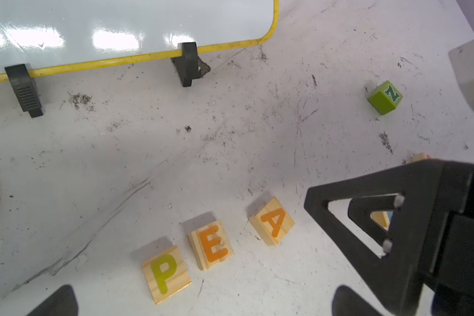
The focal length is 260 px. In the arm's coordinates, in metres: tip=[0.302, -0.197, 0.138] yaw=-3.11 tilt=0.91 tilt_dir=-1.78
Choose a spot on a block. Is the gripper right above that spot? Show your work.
Block: pixel (271, 220)
Going straight down, the gripper lands at: (167, 287)
Offset right in the picture ~ 0.092 m
Offset up in the picture ~ 0.050 m
Picture right, in the arm's axes = (cos(yaw), sin(yaw)) = (cos(-3.11), sin(-3.11)) = (-1.000, -0.032)
Picture up, in the arm's axes = (-sin(yaw), cos(yaw)) = (0.032, -1.000)
Move = offset right * picture right + offset up * picture up = 0.092 * (-1.000, -0.032) + 0.050 * (0.032, -1.000) = (-0.090, -0.053) m
Goal = tip + move = (0.302, -0.197) + (-0.090, -0.053) = (0.212, -0.250) m
Distance to move = sqrt((-0.090)**2 + (-0.053)**2) = 0.104 m
Lined up (within 0.02 m)? 0.104 >= 0.02, so no
